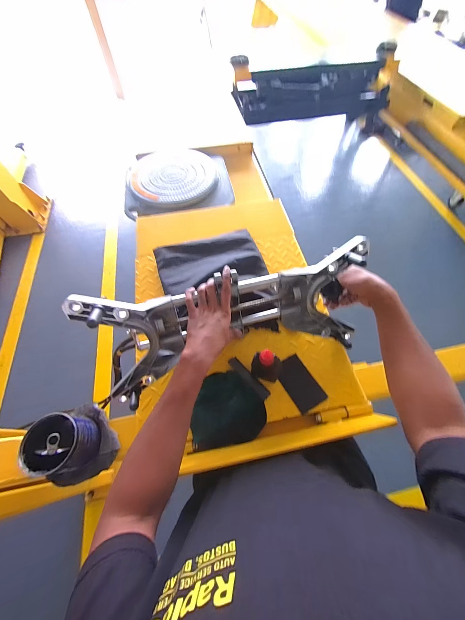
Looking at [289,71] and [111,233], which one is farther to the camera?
[111,233]

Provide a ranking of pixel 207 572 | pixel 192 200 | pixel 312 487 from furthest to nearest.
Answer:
pixel 192 200 > pixel 312 487 > pixel 207 572

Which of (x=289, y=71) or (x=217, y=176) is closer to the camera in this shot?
(x=217, y=176)

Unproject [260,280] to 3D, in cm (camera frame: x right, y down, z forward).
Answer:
(6.1, -6.6, 53.1)

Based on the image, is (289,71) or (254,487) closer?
(254,487)

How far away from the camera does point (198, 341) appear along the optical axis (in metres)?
0.431

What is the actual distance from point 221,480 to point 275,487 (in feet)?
0.323

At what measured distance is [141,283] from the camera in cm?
67.6

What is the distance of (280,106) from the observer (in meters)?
1.427

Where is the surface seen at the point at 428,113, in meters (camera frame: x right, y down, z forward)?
(1.009, -1.012, 1.242)

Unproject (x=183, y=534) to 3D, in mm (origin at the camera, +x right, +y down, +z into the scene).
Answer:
(-62, 286, 307)

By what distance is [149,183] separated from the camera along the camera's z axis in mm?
875

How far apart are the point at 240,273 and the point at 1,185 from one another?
7.761 feet

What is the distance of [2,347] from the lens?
1647 millimetres

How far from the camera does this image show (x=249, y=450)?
0.443m

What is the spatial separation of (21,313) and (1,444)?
5.822 ft

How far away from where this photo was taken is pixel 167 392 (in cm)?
39.0

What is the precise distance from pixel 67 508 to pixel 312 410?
157.9 cm

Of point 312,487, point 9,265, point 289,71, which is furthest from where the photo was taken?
point 9,265

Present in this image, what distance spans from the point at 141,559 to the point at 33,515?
1.521 m

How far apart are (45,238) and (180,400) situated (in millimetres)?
2571

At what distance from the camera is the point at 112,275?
6.524 ft

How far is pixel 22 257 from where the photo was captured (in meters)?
2.110
